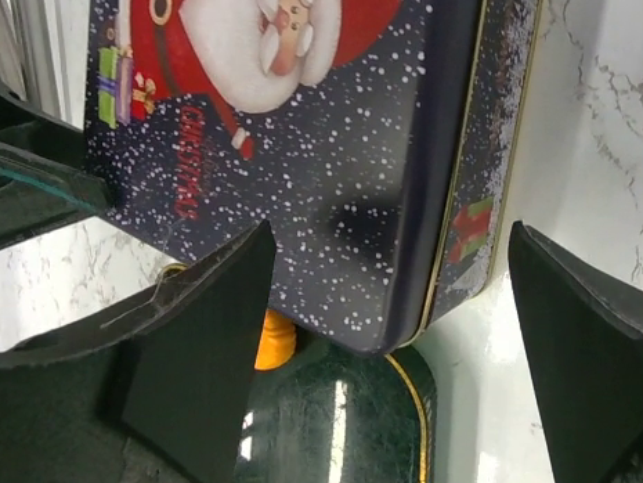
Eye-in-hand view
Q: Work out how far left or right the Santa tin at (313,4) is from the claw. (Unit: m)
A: Probably 0.021 metres to the left.
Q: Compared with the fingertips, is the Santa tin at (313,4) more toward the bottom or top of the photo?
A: The Santa tin at (313,4) is closer to the top edge than the fingertips.
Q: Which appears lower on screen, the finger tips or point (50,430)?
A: Point (50,430) is lower in the photo.
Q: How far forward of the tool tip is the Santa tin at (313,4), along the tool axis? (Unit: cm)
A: 5.2 centimetres from the fingertips.
